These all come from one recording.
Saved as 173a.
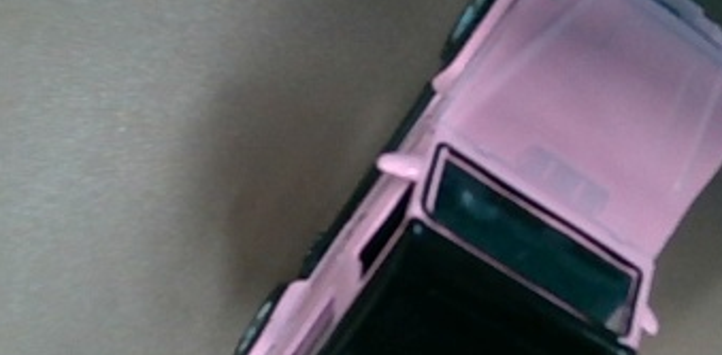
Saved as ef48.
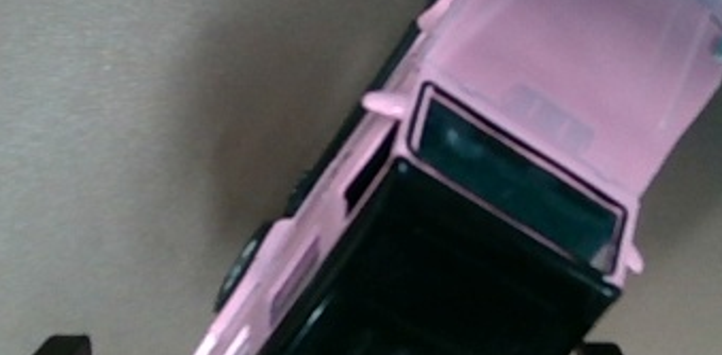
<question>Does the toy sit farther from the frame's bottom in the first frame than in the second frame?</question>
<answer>no</answer>
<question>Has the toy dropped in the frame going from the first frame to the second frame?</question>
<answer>no</answer>
